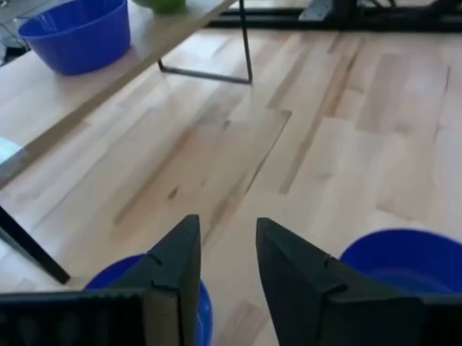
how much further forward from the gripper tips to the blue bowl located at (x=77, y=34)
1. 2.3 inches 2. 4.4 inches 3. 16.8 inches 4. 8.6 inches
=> 4
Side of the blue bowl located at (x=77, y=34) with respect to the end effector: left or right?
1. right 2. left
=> 2
